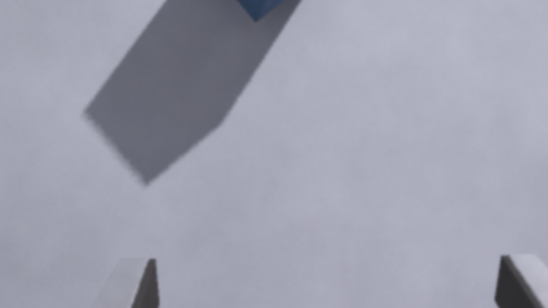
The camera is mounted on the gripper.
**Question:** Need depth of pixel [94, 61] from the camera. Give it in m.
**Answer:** about 0.244 meters

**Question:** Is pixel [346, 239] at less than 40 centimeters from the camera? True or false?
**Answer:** true

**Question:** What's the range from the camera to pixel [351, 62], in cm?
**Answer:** about 26.2 centimeters

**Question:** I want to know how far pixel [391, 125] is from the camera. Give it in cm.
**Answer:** about 26.3 centimeters

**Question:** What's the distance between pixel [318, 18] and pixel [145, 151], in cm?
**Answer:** about 9.4 centimeters

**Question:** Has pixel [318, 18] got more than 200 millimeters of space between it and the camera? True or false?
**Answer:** true

